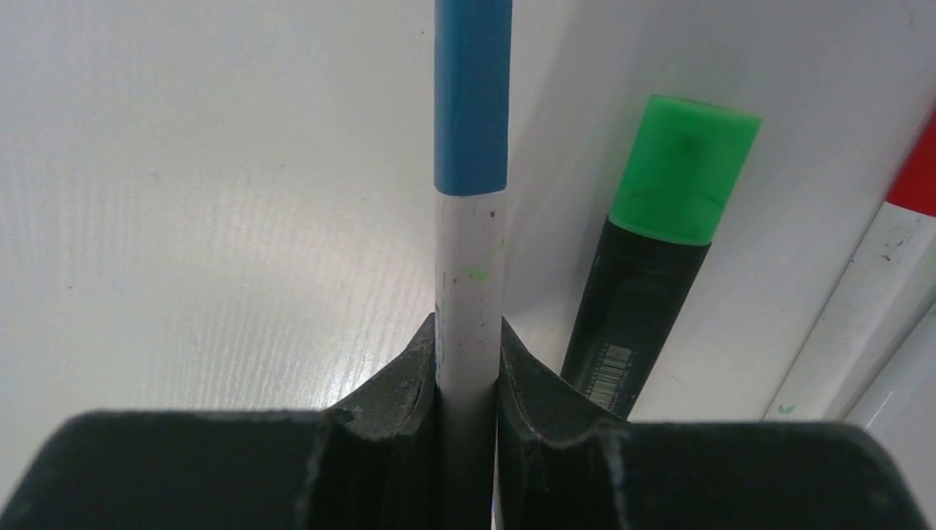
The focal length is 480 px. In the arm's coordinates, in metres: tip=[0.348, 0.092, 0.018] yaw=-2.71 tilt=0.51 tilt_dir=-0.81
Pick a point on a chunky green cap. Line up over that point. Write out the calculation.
Chunky green cap: pixel (693, 140)
Spot straight below the gripper: (470, 308)
Offset right in the image ≈ 0.055 m
Offset up in the image ≈ 0.058 m
Image right, in the arm's axes = (cos(yaw), sin(yaw)) = (cos(-2.71), sin(-2.71)) = (-0.908, -0.418)
Image up, in the arm's axes = (-sin(yaw), cos(yaw)) = (0.418, -0.908)
Move = offset right · image right + offset up · image up = 0.055 · (-0.908, -0.418) + 0.058 · (0.418, -0.908) = (-0.026, -0.076) m
New position = tip + move = (0.348, 0.092) + (-0.026, -0.076) = (0.322, 0.016) m
Length of the move = √((-0.026)² + (-0.076)²) = 0.080 m
Lined up before the move (within 0.02 m)? 0.080 ≥ 0.02, so no
